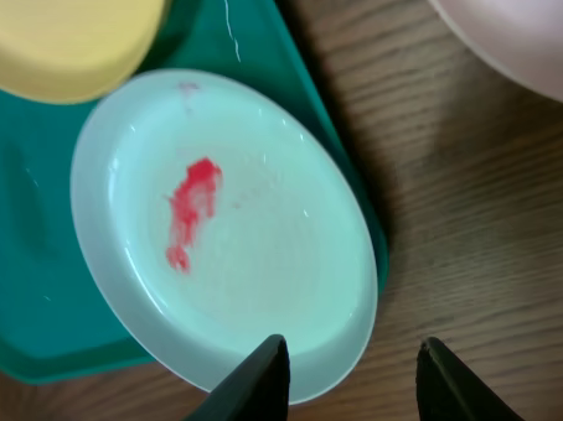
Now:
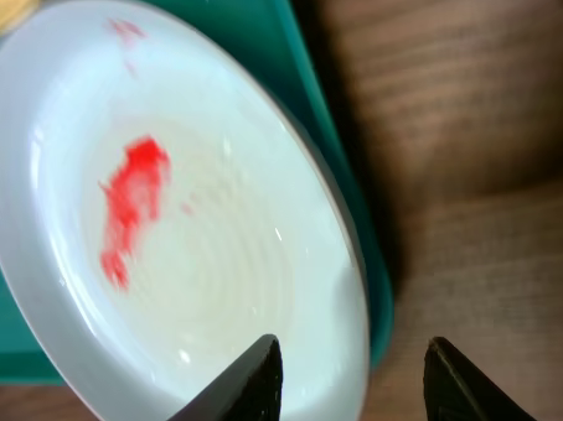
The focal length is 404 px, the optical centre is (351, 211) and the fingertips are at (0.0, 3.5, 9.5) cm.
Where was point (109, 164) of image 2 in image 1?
[173, 180]
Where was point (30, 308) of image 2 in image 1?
[112, 298]
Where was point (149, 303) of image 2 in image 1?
[207, 282]
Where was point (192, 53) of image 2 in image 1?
[239, 98]
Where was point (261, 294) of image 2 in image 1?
[295, 259]
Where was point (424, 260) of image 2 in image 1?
[405, 219]
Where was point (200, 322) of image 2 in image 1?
[249, 289]
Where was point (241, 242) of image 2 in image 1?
[279, 223]
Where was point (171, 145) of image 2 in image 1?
[223, 162]
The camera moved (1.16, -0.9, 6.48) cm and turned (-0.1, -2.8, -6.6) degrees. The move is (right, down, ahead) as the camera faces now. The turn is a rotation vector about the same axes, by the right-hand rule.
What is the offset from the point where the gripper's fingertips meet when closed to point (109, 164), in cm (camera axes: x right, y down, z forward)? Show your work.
Match in image 1: (173, 180)
Lens distortion: small
Without the rotation = (173, 180) rotated by (0.1, 2.8, 6.6) degrees = (201, 161)
Disparity in x = 201 - 109 = 92 px
Pixels from centre = 201 - 351 = -150 px
Depth = (focal length * move right - pixels from centre * move ahead) / disparity = (404 * 1.16 - (-150) * 6.48) / 92 = (468.64 - (-972)) / 92 = 1440.64 / 92 = 15.7 cm
Right of the camera = (x - centre x) * depth / focal length = (109 - 351) * 15.7 / 404 = -9.4 cm
Down from the camera = (y - centre y) * depth / focal length = (164 - 211) * 15.7 / 404 = -1.8 cm
From the fingertips = (right, down, depth) - fingertips = (-9.4, -1.8, 15.7) - (0.0, 3.5, 9.5) = (-9.4, -5.3, 6.2) cm
Between the fingers? no
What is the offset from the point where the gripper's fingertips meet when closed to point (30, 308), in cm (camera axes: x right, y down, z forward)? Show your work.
Match in image 1: (112, 298)
Lens distortion: small
Without the rotation = (112, 298) rotated by (0.1, 2.8, 6.6) degrees = (130, 269)
Disparity in x = 130 - 30 = 100 px
Pixels from centre = 130 - 351 = -221 px
Depth = (focal length * move right - pixels from centre * move ahead) / disparity = (404 * 1.16 - (-221) * 6.48) / 100 = (468.64 - (-1432.08)) / 100 = 1900.72 / 100 = 19.0 cm
Right of the camera: about -15.3 cm
Down from the camera: about 4.7 cm
From the fingertips = (right, down, depth) - fingertips = (-15.3, 4.7, 19.0) - (0.0, 3.5, 9.5) = (-15.3, 1.2, 9.5) cm
Between the fingers? no
